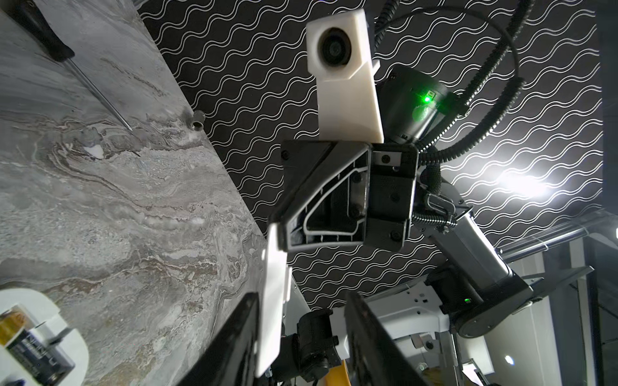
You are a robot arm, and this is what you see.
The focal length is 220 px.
Operator: State the up/down offset of the screwdriver from the gripper's pointing line in the gripper frame.
Robot: 10.8 centimeters up
Operator: Looking down the gripper's axis, how far ahead of the tips is the screwdriver?
Robot: 24.1 centimeters
Operator: Sideways, where's the screwdriver compared to the fingertips?
Robot: 30.2 centimeters to the left
